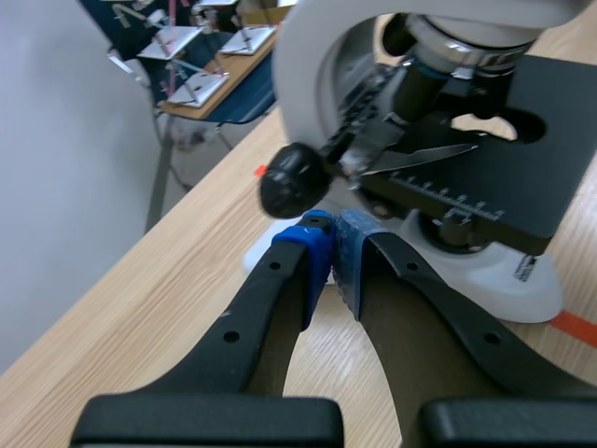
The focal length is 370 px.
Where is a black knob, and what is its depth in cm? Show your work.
Location: (290, 180)
Edges: (271, 161), (314, 205)
Size in the image = sqrt((314 - 271)**2 + (205 - 161)**2) = 62 px
Physical size ~ 5.0 cm
Distance from the camera = focal length * physical size / size in the image = 370 * 5.0 / 62 = 29.8 cm
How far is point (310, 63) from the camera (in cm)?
23.3
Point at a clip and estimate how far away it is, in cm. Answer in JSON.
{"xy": [410, 160], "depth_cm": 21.5}
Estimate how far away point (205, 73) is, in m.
1.24
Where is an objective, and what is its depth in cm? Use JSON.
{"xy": [424, 89], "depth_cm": 19.4}
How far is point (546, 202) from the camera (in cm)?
18.3
